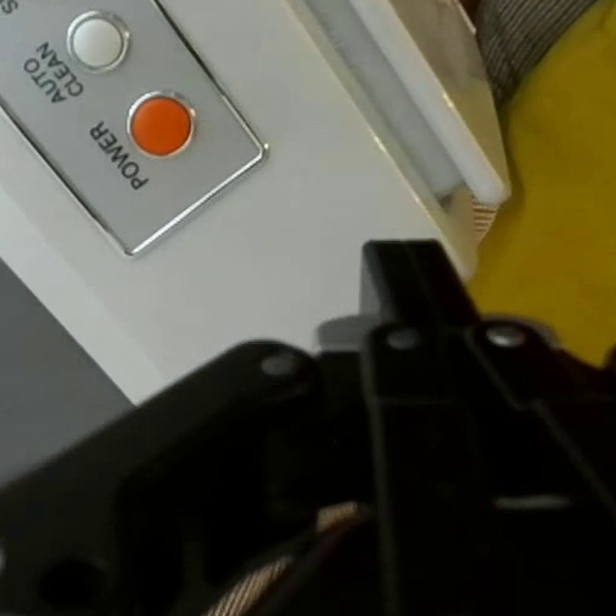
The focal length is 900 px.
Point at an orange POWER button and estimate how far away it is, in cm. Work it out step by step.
Pixel: (162, 115)
Edge pixels: (129, 125), (192, 125)
Apparent size = 192 − 129 = 63 px
Physical size ≈ 1.6 cm
Distance = focal length × physical size ÷ apparent size = 900 × 1.6 ÷ 63 = 22.9 cm
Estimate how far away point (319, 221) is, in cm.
24.9
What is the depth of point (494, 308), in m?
0.57
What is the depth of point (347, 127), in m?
0.24
